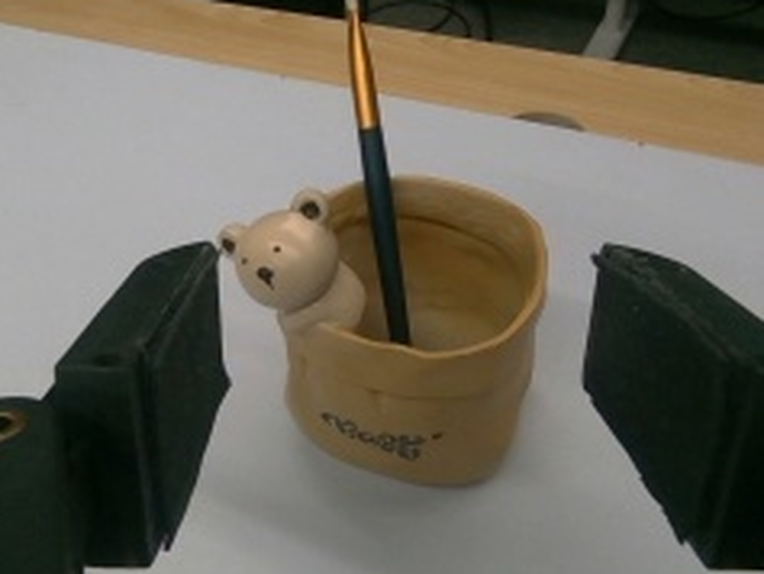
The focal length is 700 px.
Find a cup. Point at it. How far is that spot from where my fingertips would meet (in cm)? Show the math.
Where the fingertips would meet: pixel (405, 321), depth ~ 11.2 cm
Cup: pixel (411, 411), depth ~ 19.5 cm
Forward = object depth - fingertip depth = 19.5 - 11.2 = 8.3 cm
Right of the fingertips ~ 0.8 cm
Down from the fingertips ~ 3.0 cm
Distance = sqrt(forward**2 + right**2 + down**2) = sqrt(8.3**2 + 0.8**2 + 3.0**2) = 8.9 cm
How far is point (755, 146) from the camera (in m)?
0.360
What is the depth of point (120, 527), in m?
0.075
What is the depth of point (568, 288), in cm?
28.4
